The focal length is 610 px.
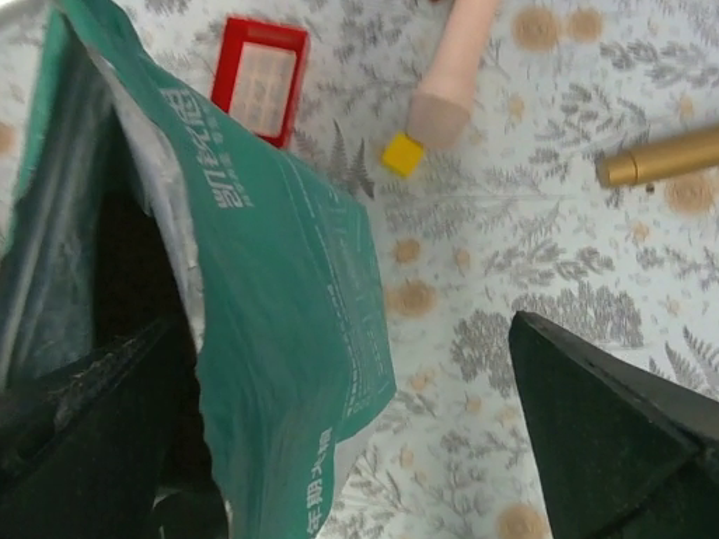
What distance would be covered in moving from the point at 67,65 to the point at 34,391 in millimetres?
73

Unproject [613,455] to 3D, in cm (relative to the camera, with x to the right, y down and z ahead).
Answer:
(3.9, 2.8, 9.4)

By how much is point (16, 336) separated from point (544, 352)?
0.361 feet

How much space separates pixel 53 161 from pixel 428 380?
400 mm

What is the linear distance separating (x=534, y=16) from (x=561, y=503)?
1.519 feet

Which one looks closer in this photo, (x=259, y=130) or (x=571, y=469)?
(x=571, y=469)

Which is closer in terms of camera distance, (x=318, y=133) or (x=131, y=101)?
(x=131, y=101)

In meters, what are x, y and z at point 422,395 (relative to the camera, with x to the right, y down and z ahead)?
(0.051, 0.101, 0.494)

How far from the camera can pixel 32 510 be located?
8.0 centimetres

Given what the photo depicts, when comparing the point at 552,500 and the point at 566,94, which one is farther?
the point at 566,94

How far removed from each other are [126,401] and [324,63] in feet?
1.403

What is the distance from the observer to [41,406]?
0.087m

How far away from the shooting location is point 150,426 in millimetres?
125

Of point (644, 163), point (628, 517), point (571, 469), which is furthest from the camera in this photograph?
point (644, 163)

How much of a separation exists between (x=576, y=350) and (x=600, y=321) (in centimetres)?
40.9

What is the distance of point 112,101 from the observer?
133 millimetres

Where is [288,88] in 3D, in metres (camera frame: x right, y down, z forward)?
(-0.058, -0.148, 0.489)

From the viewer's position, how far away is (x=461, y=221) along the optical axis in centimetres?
49.3

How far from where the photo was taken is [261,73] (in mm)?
490

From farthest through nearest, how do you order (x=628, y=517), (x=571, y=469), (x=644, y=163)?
1. (x=644, y=163)
2. (x=571, y=469)
3. (x=628, y=517)

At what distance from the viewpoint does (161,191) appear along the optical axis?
0.132 meters

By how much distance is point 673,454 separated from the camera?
76mm

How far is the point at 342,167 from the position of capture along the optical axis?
49.3cm
